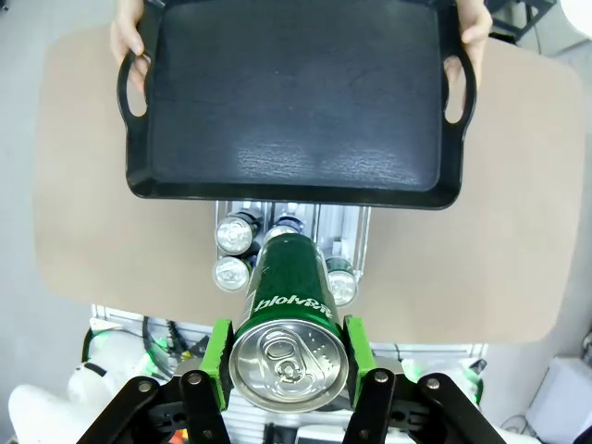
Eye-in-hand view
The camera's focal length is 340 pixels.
How far does the black tray seen at x=296, y=103 lie from the point of view of this shot? Report lengths in inches.
Answer:
14.3 inches
Who's farther from the camera here, the spot at x=543, y=36 or the spot at x=176, y=83?
Answer:
the spot at x=543, y=36
From where the camera is, is the spot at x=494, y=121 the more distant one compared to the spot at x=205, y=187? (yes/no)
Answer:
yes
Can you tell me whether the spot at x=577, y=289 or the spot at x=220, y=329 is closer to the camera?
Answer:
the spot at x=220, y=329
